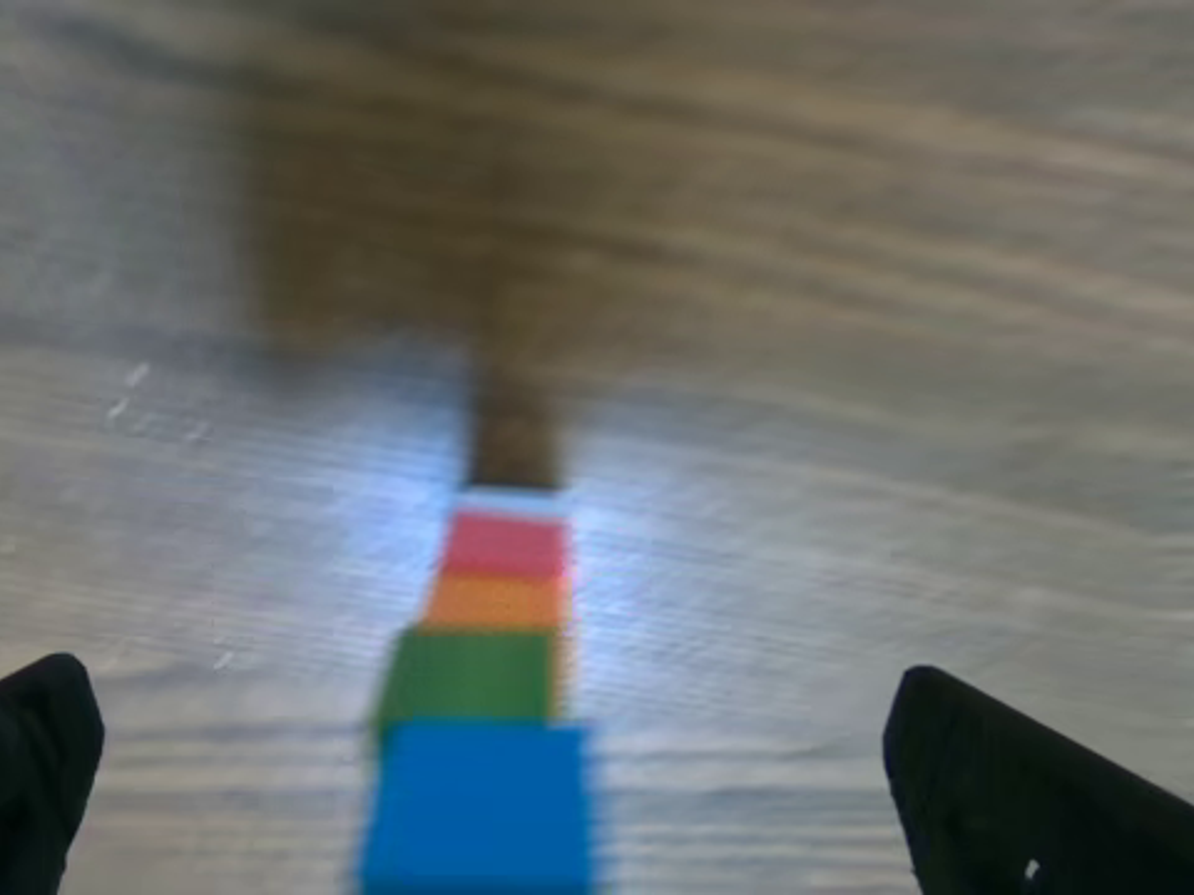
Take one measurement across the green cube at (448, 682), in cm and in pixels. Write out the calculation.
Real size: about 2.5 cm
Edge pixels: (386, 682), (555, 682)
Apparent size = 555 - 386 = 169 px
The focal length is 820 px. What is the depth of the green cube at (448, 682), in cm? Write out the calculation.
Depth = focal length * real size / apparent size = 820 * 2.5 / 169 = 12.1 cm
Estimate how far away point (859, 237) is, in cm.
18.6
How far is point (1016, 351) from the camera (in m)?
0.191
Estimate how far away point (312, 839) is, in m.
0.238
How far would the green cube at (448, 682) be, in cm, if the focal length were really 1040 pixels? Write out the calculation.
Depth = focal length * real size / apparent size = 1040 * 2.5 / 169 = 15.4 cm
